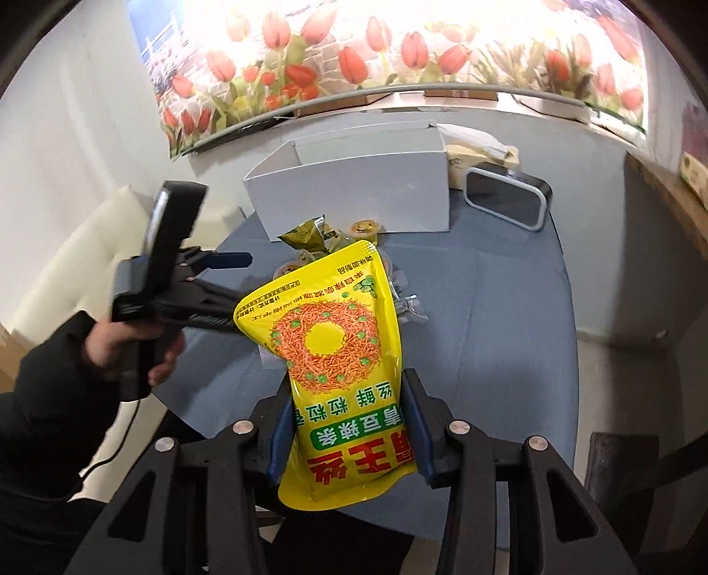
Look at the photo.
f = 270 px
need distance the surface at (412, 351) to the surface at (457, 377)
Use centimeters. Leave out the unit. 5.0
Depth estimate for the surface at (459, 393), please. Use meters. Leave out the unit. 0.211
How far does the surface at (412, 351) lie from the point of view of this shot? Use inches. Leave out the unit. 9.8
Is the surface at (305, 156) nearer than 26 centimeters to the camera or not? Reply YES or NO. NO
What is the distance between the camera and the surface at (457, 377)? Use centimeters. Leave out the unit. 22.1
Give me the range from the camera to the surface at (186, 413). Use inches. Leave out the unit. 10.1
